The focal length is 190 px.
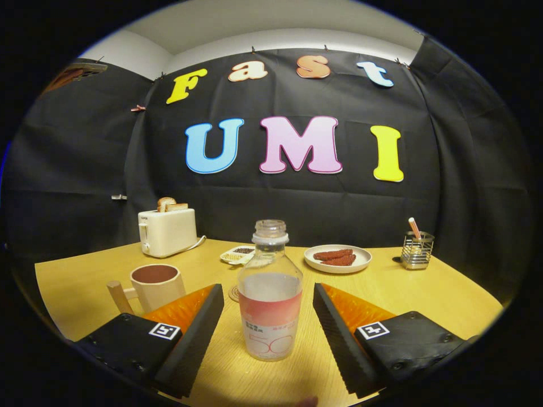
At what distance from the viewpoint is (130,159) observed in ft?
3.051

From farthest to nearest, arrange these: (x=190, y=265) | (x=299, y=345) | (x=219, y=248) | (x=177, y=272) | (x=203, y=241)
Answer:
(x=203, y=241)
(x=219, y=248)
(x=190, y=265)
(x=177, y=272)
(x=299, y=345)

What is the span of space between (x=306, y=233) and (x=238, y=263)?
352 millimetres

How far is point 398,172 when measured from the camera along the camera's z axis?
64.8 cm

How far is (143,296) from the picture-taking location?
0.511 feet

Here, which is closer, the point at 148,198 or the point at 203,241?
the point at 203,241

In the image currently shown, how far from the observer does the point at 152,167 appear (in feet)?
2.994

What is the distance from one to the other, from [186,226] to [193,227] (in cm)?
4.5

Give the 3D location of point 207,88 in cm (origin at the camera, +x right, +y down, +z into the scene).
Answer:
(-38.1, -79.1, 85.0)

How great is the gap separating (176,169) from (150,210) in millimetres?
332

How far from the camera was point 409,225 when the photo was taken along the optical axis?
636 mm

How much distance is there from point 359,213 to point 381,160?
0.280m

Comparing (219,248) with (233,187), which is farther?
(233,187)

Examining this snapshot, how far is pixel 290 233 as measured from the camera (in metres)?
0.736

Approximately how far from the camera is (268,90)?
2.540ft

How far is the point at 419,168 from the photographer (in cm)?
62.4

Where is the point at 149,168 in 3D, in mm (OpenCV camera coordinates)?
(-730, -251, 923)
